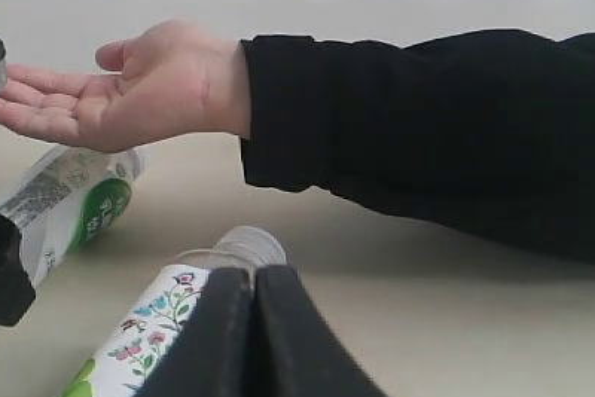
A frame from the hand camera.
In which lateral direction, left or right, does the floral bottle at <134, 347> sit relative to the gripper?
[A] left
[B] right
A
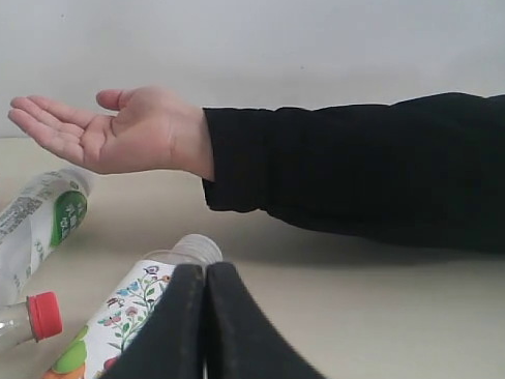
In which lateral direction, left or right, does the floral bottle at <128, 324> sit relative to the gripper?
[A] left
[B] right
A
